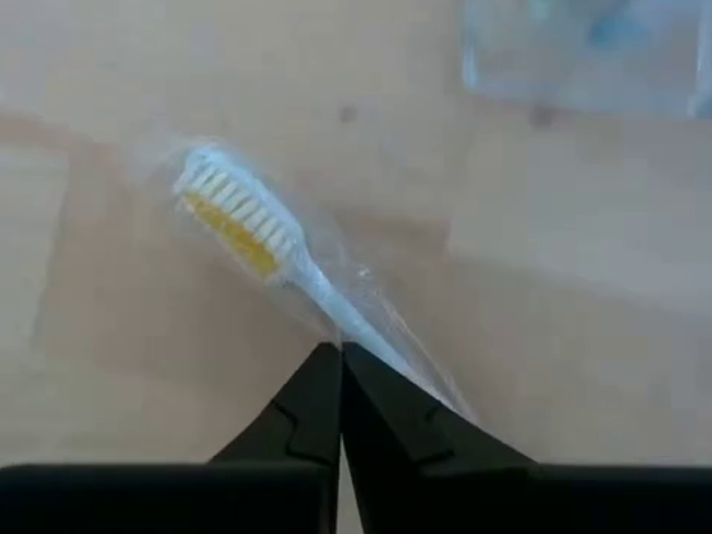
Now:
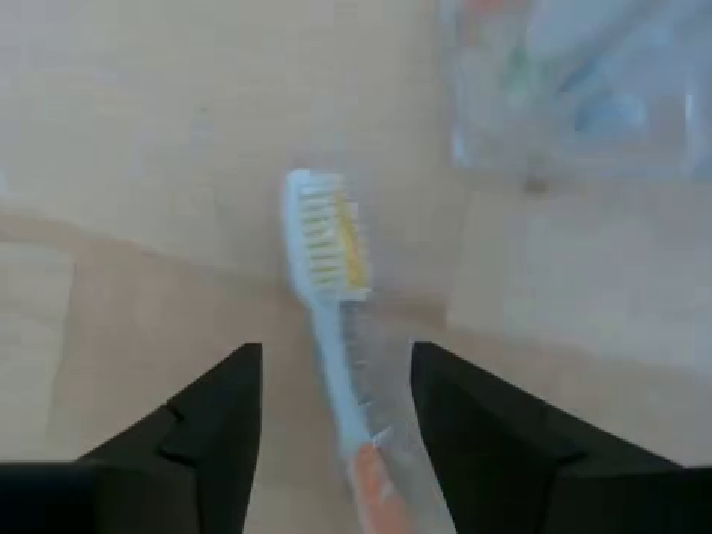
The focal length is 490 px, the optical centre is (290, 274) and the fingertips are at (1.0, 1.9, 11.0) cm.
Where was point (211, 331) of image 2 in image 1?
[203, 247]
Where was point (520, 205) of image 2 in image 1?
[526, 134]
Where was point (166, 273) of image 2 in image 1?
[158, 188]
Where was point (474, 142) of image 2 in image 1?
[487, 65]
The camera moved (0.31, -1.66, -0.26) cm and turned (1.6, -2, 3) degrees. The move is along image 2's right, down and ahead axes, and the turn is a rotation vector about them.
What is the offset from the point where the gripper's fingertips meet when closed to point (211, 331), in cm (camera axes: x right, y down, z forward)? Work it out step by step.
Match in image 1: (203, 247)
Lens distortion: small
With the camera's turn undone = (203, 247) rotated by (-1.6, 2, -3) degrees = (220, 265)
Disparity in y = 265 - 331 = -66 px
Pixels from centre = 265 - 274 = -9 px
Depth = (focal length * move down - pixels from centre * move ahead) / disparity = (490 * (-1.66) - (-9) * (-0.26)) / (-66) = (-813.4 - 2.34) / (-66) = -815.74 / (-66) = 12.4 cm
Right of the camera = (x - centre x) * depth / focal length = (211 - 290) * 12.4 / 490 = -2.0 cm
Down from the camera = (y - centre y) * depth / focal length = (331 - 274) * 12.4 / 490 = 1.4 cm
Offset = (right, down, depth) - fingertips = (-2.0, 1.4, 12.4) - (1.0, 1.9, 11.0) = (-3.0, -0.5, 1.4) cm
Between the fingers? maybe
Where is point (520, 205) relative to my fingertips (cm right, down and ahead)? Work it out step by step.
Match in image 1: (526, 134)
Lens distortion: small
With the camera's turn undone = (526, 134) rotated by (-1.6, 2, -3) degrees = (538, 134)
Disparity in y = 134 - 205 = -71 px
Pixels from centre = 134 - 274 = -140 px
Depth = (focal length * move down - pixels from centre * move ahead) / disparity = (490 * (-1.66) - (-140) * (-0.26)) / (-71) = (-813.4 - 36.4) / (-71) = -849.8 / (-71) = 12.0 cm
Right of the camera = (x - centre x) * depth / focal length = (520 - 290) * 12.0 / 490 = 5.6 cm
Down from the camera = (y - centre y) * depth / focal length = (205 - 274) * 12.0 / 490 = -1.7 cm
Offset = (right, down, depth) - fingertips = (5.6, -1.7, 12.0) - (1.0, 1.9, 11.0) = (4.6, -3.6, 1.0) cm
Between the fingers? no
